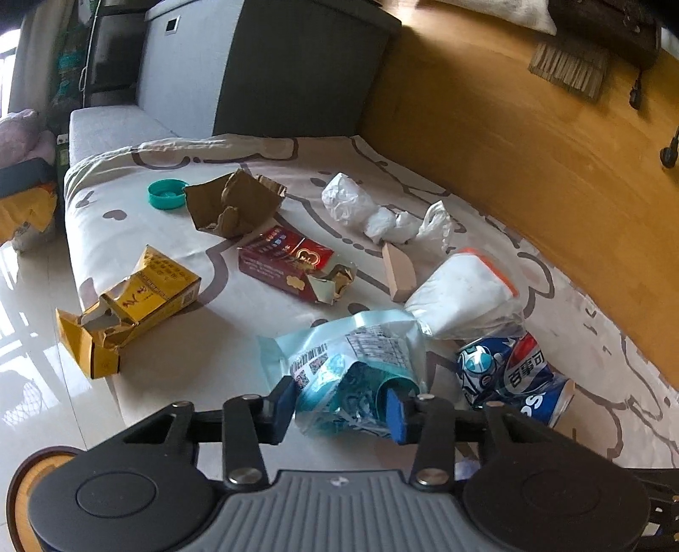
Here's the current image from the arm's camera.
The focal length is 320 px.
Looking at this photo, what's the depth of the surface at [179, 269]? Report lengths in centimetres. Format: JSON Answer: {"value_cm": 20}
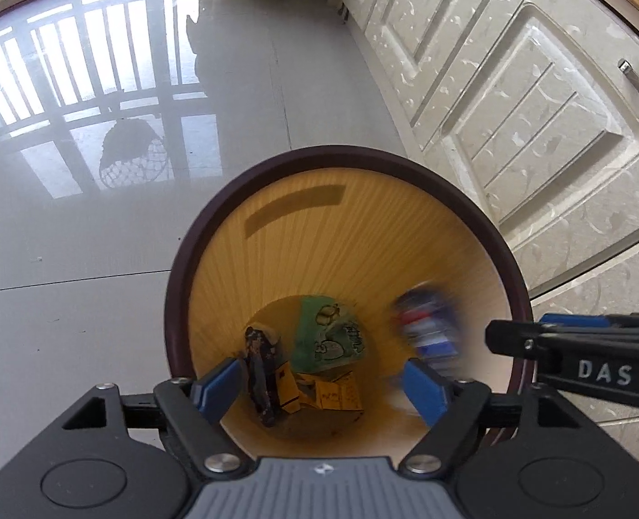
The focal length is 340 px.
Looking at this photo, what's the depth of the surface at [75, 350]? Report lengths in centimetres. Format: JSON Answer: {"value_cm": 37}
